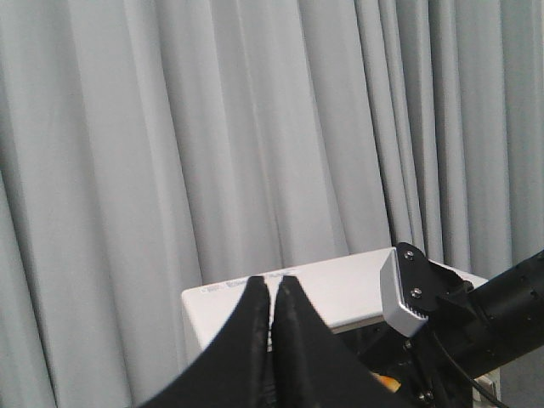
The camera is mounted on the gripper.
[request] Along the viewing direction, how far away is pixel (x=439, y=138)?
[reply] ~88.1 cm
[request] Check: pixel (x=528, y=282) nearer than 60 cm to camera?
[reply] yes
[request] Is pixel (x=2, y=139) nearer to the point the photo was taken from than pixel (x=530, y=229)?
[reply] yes
[request] Does pixel (x=326, y=17) appear deeper in the image than pixel (x=446, y=387)?
[reply] yes
[request] From where this photo was taken, how far away is pixel (x=71, y=144)?
[reply] ~63.9 cm
[request] what is distance between pixel (x=326, y=17) and pixel (x=530, y=229)
[reply] ~66.4 cm
